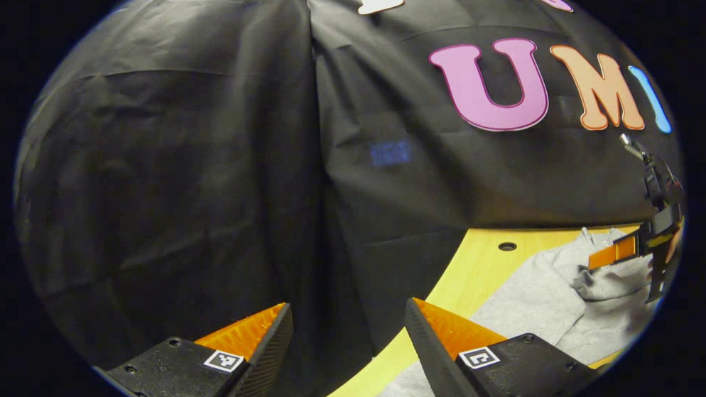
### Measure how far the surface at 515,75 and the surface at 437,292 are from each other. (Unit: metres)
0.688 metres

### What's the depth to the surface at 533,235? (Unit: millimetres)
533 millimetres

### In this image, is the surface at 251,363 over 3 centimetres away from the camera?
Yes

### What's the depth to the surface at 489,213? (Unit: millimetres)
613 millimetres

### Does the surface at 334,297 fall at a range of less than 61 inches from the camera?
Yes

